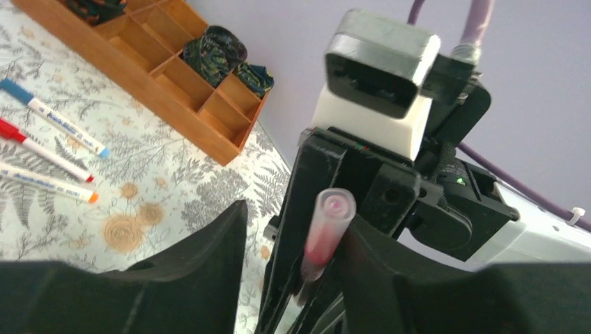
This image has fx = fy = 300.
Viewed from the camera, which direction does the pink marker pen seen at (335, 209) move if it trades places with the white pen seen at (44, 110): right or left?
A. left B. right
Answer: A.
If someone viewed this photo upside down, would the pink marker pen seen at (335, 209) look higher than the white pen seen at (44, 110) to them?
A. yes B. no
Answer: A.
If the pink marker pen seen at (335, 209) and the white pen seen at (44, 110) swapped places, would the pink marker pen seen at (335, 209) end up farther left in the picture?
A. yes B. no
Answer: A.
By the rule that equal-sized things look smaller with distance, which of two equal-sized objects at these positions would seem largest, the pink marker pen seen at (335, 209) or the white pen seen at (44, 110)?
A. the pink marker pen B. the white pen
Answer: A.
